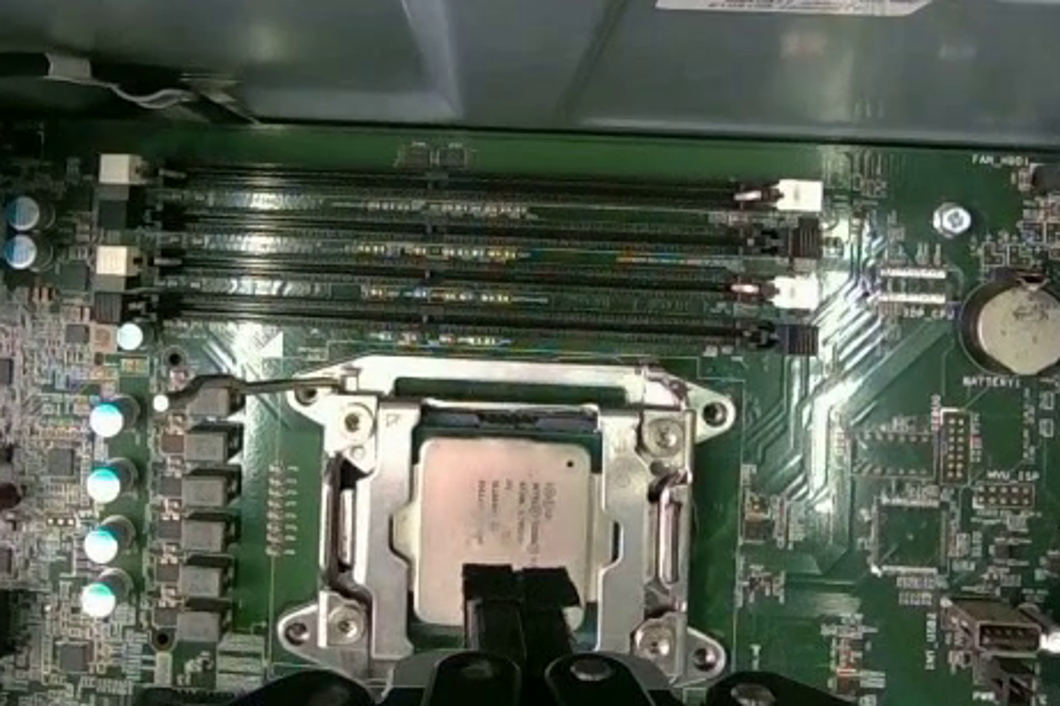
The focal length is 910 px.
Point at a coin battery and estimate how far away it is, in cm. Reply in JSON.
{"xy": [1017, 325], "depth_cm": 19.9}
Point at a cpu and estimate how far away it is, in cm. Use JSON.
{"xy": [500, 516], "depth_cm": 20.2}
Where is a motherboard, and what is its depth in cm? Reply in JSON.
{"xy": [874, 419], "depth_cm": 20.6}
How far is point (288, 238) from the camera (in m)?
0.213
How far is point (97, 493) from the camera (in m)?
0.206
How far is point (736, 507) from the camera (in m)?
0.207
